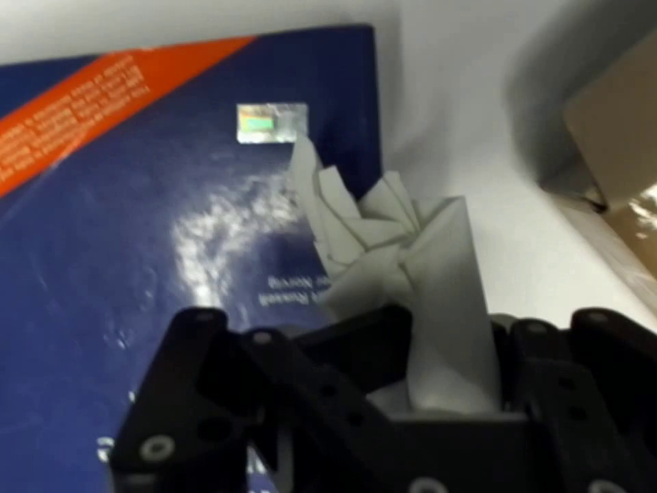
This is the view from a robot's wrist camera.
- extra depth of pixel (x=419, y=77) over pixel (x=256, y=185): 3.3 cm
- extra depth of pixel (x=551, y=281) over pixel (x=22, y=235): 4.0 cm
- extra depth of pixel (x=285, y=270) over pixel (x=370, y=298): 4.4 cm
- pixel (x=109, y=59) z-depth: 17.5 cm
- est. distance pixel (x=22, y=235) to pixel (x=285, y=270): 10.3 cm
